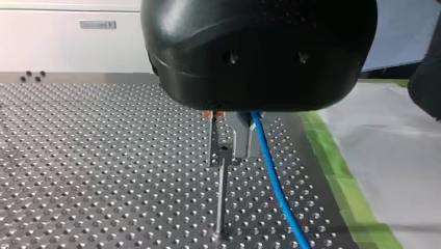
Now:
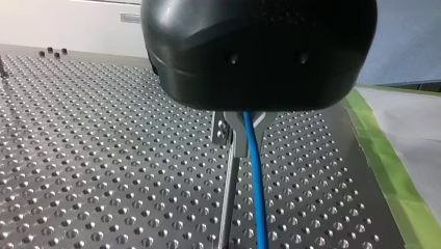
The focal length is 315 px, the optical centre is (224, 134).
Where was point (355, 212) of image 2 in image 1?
[306, 192]
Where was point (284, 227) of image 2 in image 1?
[259, 210]
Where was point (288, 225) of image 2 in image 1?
[262, 208]
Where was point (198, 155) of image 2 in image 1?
[187, 162]
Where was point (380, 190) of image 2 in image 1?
[323, 173]
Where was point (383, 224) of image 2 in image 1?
[326, 199]
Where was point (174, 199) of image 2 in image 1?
[177, 201]
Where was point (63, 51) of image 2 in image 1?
[42, 73]
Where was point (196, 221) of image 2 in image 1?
[197, 215]
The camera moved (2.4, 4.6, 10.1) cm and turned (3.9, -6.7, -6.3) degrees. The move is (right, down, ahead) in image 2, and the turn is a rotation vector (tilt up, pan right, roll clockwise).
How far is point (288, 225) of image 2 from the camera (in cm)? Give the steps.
In image 1: (262, 208)
Lens distortion: small
Without the rotation = (262, 208) rotated by (-3.9, 6.7, 6.3) degrees = (291, 239)
Parallax in y = 239 - 225 = 14 px
Pixels from centre = 239 - 134 = 105 px
Depth = (focal length * move down - pixels from centre * move ahead) / parallax = (315 * 4.6 - 105 * 10.1) / 14 = (1449 - 1060.5) / 14 = 388.5 / 14 = 27.8 cm
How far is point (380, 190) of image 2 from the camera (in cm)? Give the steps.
In image 1: (323, 173)
Lens distortion: small
Without the rotation = (323, 173) rotated by (-3.9, 6.7, 6.3) degrees = (360, 211)
Parallax in y = 211 - 190 = 21 px
Pixels from centre = 211 - 134 = 77 px
Depth = (focal length * move down - pixels from centre * move ahead) / parallax = (315 * 4.6 - 77 * 10.1) / 21 = (1449 - 777.7) / 21 = 671.3 / 21 = 32.0 cm
